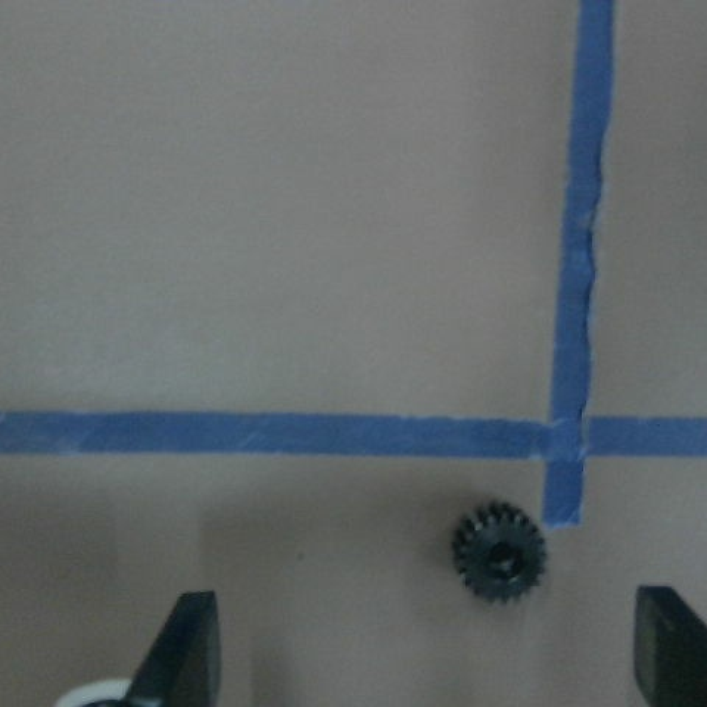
How far away does the small black bearing gear sit from the point where this was shot?
168 mm.
Would the jaws have to travel up or down in the wrist-cam image to be aimed directly at the small black bearing gear?
Up.
Side offset from my fingertips to the small black bearing gear?
19 mm right.
